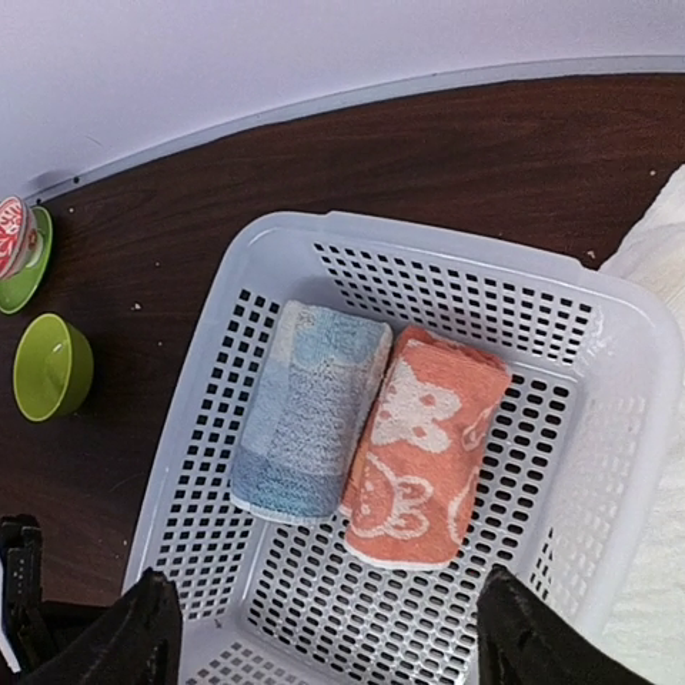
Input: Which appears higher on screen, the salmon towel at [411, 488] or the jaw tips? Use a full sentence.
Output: The salmon towel at [411, 488] is higher in the camera image.
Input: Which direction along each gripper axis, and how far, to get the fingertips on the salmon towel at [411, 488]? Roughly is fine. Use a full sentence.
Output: Go 5 centimetres to the right, 10 centimetres down and 14 centimetres forward.
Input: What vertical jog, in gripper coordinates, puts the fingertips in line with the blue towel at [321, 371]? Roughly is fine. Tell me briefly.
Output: The gripper should go 4 centimetres down.
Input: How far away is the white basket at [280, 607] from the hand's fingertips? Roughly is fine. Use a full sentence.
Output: The white basket at [280, 607] sits 30 centimetres from the gripper's fingertips.
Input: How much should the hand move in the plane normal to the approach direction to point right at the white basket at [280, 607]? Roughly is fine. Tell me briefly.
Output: Move 3 centimetres to the left and 24 centimetres down.
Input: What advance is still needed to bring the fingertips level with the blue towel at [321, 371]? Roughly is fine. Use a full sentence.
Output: In the pointing direction, the distance still to close between the jaws and the blue towel at [321, 371] is 19 centimetres.
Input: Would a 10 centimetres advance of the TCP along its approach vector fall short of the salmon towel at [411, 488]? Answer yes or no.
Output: yes
